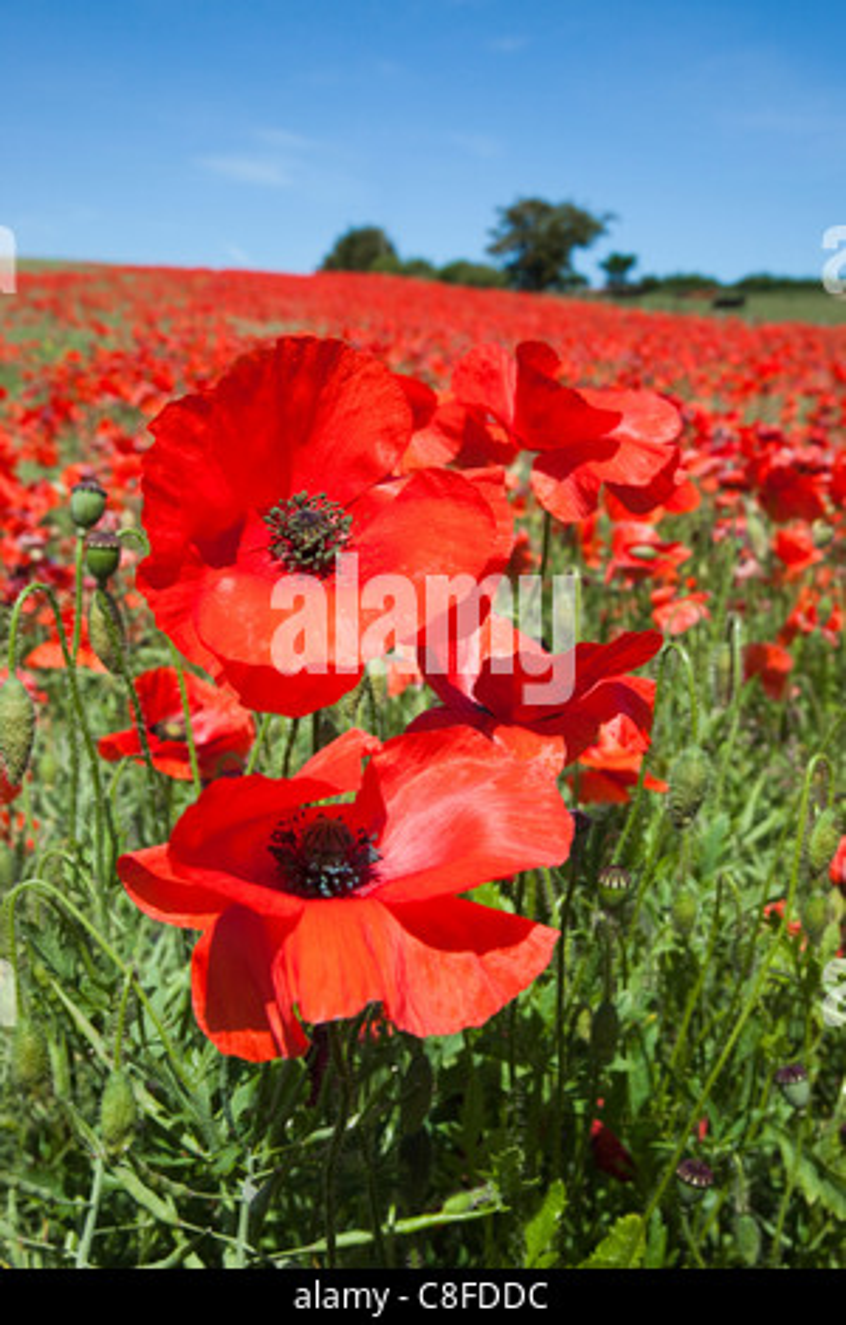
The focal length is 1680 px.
[request] Let me know the length of the green seed pod @ 686,785.
[reply] Somewhere around 20 millimeters.
[request] Planning a pinch grasp on the green seed pod @ 686,785: how wide is it?
[reply] Close to 9 millimeters.
[request] How wide is the black flower centre @ 322,858, so I know how far to open the claw?
[reply] roughly 19 millimeters
[request] I'm trying to tell which is farther from the camera, the black flower centre @ 322,858 or the green seed pod @ 686,785.
[reply] The green seed pod, I'd say.
